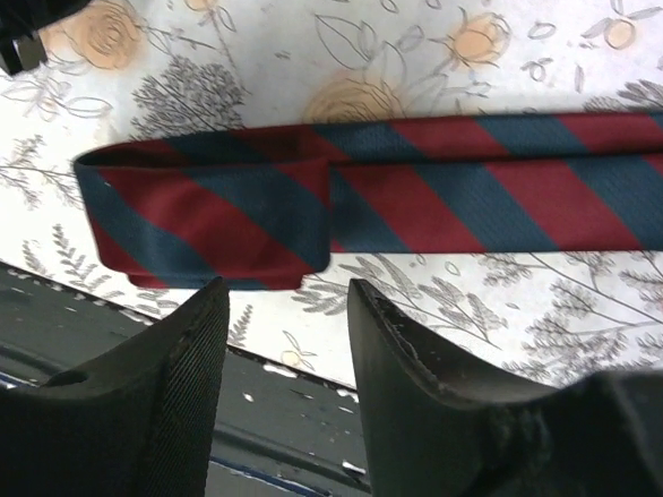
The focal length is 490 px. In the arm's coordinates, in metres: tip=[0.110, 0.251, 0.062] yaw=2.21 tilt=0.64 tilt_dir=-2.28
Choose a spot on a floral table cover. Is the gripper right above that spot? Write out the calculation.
Floral table cover: at (225, 39)
Where the gripper would land: (298, 272)
Offset right in the picture ≈ -0.035 m
Offset up in the picture ≈ 0.079 m
Picture right, in the arm's axes = (cos(yaw), sin(yaw)) = (cos(2.21), sin(2.21)) = (-0.597, 0.803)
Picture up, in the arm's axes = (-sin(yaw), cos(yaw)) = (-0.803, -0.597)
Move = offset right * picture right + offset up * picture up = -0.035 * (-0.597, 0.803) + 0.079 * (-0.803, -0.597) = (-0.043, -0.075) m
Goal = tip + move = (0.110, 0.251) + (-0.043, -0.075) = (0.067, 0.176) m
Distance to move = sqrt((-0.043)^2 + (-0.075)^2) = 0.086 m
Lined up (within 0.02 m)? 0.086 >= 0.02, so no
